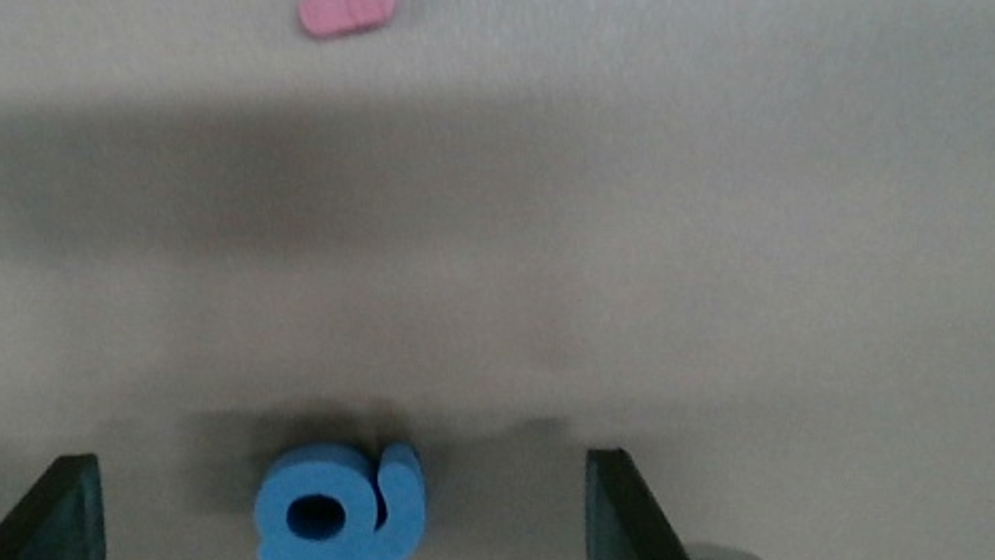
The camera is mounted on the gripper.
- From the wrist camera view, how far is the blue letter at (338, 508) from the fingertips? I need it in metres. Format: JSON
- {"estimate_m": 0.008}
